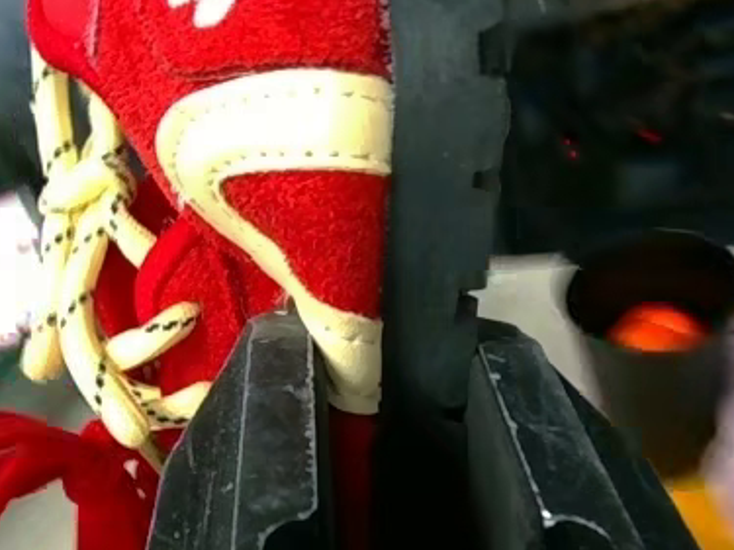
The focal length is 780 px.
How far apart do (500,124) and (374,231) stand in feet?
0.052

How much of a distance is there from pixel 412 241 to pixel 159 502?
1.36 inches

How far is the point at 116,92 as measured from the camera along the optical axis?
0.276ft

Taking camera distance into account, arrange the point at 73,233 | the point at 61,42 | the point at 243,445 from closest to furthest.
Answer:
the point at 243,445
the point at 61,42
the point at 73,233

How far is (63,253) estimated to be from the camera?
0.406ft

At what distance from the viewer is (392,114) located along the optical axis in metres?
0.077

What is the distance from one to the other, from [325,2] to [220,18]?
11 millimetres

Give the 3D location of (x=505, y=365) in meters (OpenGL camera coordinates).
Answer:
(0.014, -0.009, -0.079)

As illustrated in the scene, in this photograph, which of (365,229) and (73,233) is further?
(73,233)

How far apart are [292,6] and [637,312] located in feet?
1.278

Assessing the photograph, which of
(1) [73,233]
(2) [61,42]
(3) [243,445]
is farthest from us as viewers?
(1) [73,233]

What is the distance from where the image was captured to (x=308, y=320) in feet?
0.269

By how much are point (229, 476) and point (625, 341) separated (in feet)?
1.274

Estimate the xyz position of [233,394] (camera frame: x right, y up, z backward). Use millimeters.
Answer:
(-13, -11, -74)

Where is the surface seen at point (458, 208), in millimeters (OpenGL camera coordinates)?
(9, 7, -78)

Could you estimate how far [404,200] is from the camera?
0.078m

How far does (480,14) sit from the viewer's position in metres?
0.076

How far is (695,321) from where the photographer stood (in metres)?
0.422

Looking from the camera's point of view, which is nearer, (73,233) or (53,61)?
(53,61)

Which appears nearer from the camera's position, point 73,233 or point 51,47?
point 51,47

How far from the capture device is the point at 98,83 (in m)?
0.087

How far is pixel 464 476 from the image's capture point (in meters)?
0.082
